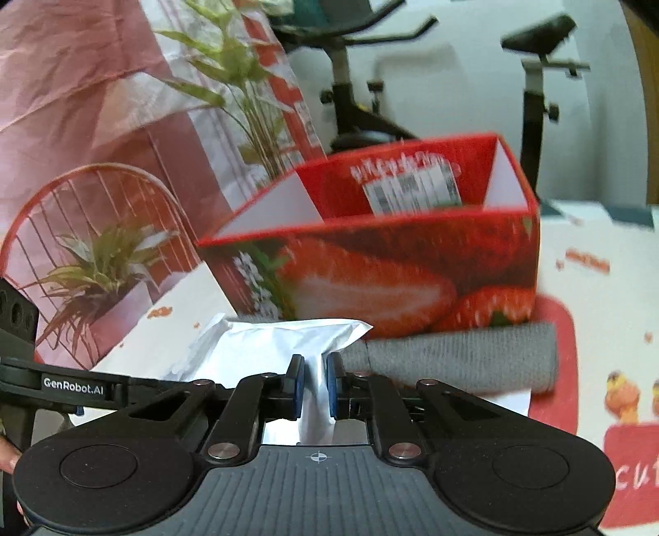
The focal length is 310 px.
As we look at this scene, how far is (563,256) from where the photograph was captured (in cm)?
26.3

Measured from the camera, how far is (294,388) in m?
0.107

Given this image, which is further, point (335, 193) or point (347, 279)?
point (335, 193)

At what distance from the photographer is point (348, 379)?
0.362 feet

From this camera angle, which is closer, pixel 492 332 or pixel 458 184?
pixel 492 332

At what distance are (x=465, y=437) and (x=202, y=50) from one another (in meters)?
0.790

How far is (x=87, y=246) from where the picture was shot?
40.9 cm

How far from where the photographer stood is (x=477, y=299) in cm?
19.4

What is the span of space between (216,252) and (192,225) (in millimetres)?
348

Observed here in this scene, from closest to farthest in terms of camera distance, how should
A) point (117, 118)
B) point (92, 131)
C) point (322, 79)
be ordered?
point (92, 131) < point (117, 118) < point (322, 79)

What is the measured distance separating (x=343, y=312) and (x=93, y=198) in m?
0.460

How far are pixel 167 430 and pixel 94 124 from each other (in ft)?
1.866

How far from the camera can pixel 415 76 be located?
2.865 feet

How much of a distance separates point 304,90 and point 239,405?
1.311m

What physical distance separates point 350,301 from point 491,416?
182 mm

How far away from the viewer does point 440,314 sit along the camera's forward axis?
0.217 m

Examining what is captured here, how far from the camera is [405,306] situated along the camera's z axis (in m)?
0.227

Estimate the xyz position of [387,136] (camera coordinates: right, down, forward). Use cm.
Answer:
(21.7, -46.2, 84.3)

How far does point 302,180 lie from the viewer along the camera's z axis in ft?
1.462

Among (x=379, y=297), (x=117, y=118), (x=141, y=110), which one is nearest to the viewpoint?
(x=379, y=297)

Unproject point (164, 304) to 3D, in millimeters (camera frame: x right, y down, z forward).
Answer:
(-280, 30, 517)

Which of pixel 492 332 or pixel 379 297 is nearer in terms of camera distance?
pixel 492 332

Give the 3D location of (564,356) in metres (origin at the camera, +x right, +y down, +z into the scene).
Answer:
(0.199, 0.055, 0.182)
